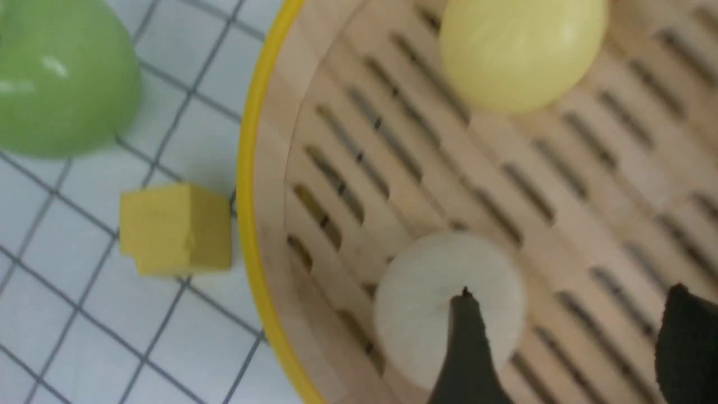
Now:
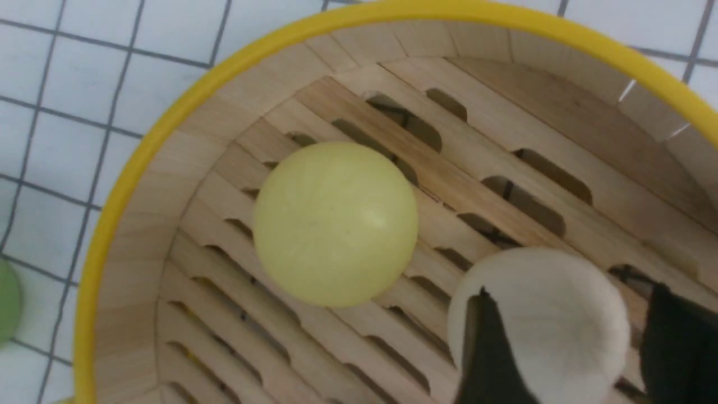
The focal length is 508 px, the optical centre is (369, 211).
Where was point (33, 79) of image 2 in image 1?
out of view
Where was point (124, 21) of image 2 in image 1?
out of view
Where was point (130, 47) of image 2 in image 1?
out of view
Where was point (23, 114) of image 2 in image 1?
out of view
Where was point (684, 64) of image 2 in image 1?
out of view
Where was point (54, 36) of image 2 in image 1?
out of view
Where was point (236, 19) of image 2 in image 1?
out of view
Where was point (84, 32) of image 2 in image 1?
out of view
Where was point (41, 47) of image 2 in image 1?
out of view
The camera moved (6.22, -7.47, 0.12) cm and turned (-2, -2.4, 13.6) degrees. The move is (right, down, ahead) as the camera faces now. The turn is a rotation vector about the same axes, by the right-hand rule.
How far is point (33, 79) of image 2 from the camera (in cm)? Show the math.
Match in image 1: out of view, so can't triangulate
Depth by eye: about 32.9 cm
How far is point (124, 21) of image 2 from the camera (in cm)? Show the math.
Match in image 1: out of view, so can't triangulate
Depth by eye: about 30.3 cm
